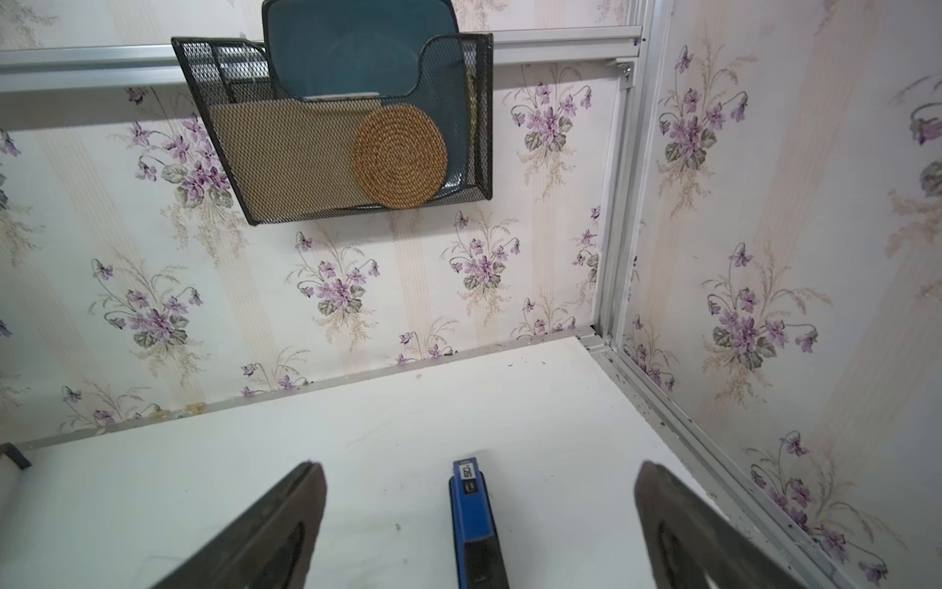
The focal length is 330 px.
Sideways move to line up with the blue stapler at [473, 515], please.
left 0.2 centimetres
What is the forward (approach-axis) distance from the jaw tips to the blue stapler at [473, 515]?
about 10.4 centimetres
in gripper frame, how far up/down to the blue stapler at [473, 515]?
down 18.7 centimetres
